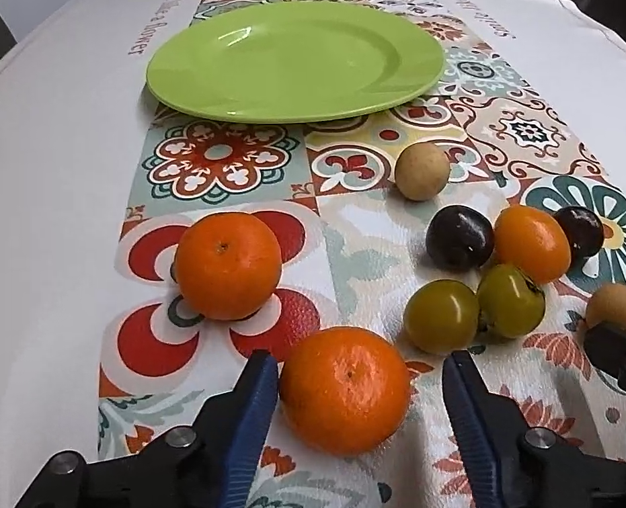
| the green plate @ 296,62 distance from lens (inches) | 11.4 |
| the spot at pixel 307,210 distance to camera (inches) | 7.8 |
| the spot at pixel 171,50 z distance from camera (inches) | 11.3 |
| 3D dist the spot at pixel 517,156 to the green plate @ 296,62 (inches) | 6.9 |
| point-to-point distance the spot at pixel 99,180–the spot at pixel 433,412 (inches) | 8.4 |
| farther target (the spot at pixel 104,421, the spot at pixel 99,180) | spot at pixel 99,180 |
